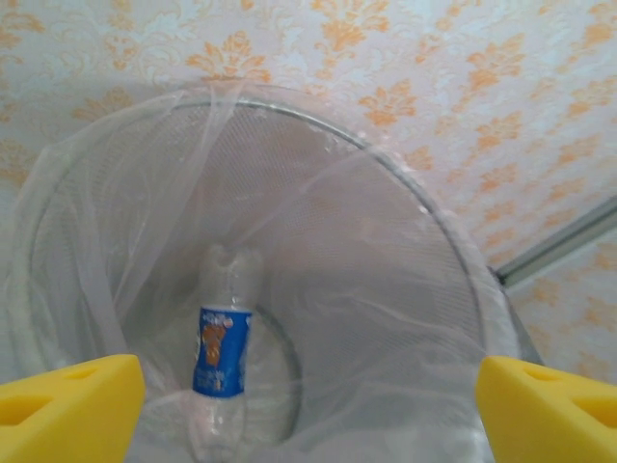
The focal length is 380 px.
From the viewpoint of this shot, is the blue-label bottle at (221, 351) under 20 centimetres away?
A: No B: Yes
A
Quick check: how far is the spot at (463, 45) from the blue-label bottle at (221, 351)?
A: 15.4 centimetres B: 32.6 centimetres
B
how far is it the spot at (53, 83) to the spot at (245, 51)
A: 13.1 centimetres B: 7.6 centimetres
A
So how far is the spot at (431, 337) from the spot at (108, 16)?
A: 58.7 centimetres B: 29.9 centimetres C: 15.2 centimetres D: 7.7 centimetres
B
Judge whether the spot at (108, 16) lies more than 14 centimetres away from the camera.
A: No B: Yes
B
